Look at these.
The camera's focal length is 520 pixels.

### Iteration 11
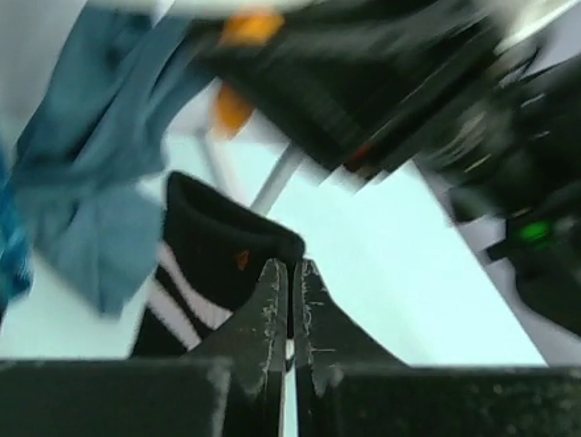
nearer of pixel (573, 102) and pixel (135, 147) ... Pixel (573, 102).
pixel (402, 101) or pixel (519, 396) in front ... Pixel (519, 396).
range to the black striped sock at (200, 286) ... 19.1 cm.

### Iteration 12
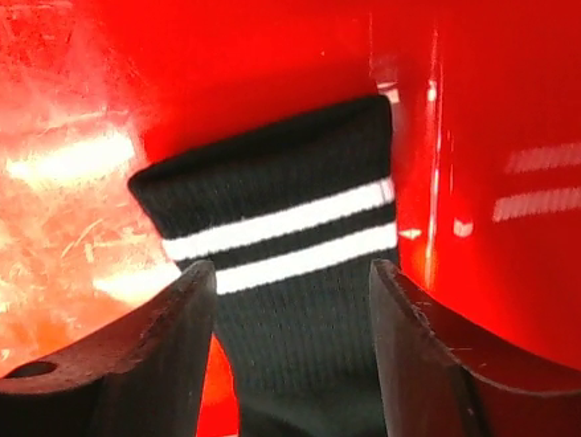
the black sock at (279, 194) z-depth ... 15.1 cm.
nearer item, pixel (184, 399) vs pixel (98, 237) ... Pixel (184, 399).
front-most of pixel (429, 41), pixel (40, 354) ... Pixel (429, 41).
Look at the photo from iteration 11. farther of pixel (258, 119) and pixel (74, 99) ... Pixel (74, 99).
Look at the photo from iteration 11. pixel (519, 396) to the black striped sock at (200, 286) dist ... 16.5 cm.
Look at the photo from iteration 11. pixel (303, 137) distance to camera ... 21.7 cm.
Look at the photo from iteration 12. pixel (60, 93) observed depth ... 13.2 cm.
